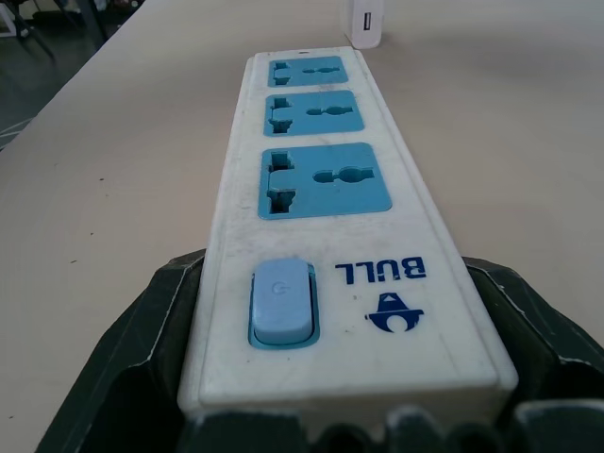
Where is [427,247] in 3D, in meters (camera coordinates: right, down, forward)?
(0.028, 0.005, 0.078)

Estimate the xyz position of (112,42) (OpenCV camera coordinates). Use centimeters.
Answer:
(-17.9, -17.8, 35.7)

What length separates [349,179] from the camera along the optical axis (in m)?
0.11

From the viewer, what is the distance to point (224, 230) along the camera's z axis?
0.284ft

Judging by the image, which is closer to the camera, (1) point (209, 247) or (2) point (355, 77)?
(1) point (209, 247)

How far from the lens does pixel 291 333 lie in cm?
6.4

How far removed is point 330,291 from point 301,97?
0.303 feet

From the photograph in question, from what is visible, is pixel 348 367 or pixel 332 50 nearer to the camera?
pixel 348 367

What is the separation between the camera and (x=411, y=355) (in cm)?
6.3

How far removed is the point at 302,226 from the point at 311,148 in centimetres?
3.6

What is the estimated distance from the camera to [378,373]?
0.06m

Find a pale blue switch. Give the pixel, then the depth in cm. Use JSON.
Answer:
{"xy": [281, 303], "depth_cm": 6.7}

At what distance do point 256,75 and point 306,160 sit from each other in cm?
7.4

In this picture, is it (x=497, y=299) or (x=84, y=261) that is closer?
(x=497, y=299)

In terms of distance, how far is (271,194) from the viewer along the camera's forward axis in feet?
0.32

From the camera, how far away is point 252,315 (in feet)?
0.22

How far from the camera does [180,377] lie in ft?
0.21

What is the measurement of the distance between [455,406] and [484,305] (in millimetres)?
22
